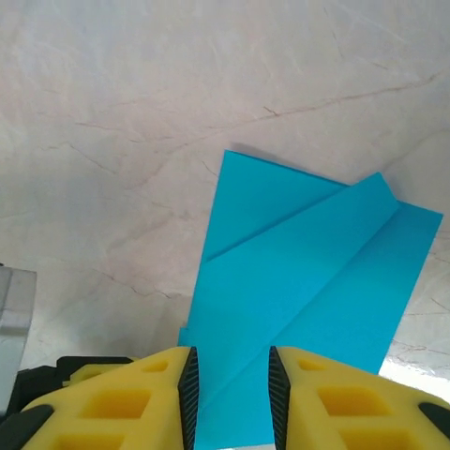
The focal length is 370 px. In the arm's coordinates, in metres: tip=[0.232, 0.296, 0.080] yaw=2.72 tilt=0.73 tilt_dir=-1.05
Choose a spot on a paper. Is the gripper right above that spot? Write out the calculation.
Paper: at (311, 264)
Spot straight below the gripper: (334, 303)
Gap right in the picture ~ -0.009 m
Gap up in the picture ~ 0.016 m
Picture right, in the arm's axes = (cos(yaw), sin(yaw)) = (cos(2.72), sin(2.72)) = (-0.912, 0.409)
Picture up, in the arm's axes = (-sin(yaw), cos(yaw)) = (-0.409, -0.912)
Move = gap right * picture right + gap up * picture up = -0.009 * (-0.912, 0.409) + 0.016 * (-0.409, -0.912) = (0.002, -0.018) m
Target = tip + move = (0.232, 0.296) + (0.002, -0.018) = (0.234, 0.278) m
Length of the move = sqrt(0.002**2 + (-0.018)**2) = 0.018 m
Lined up (within 0.02 m)? 0.018 < 0.02, so yes
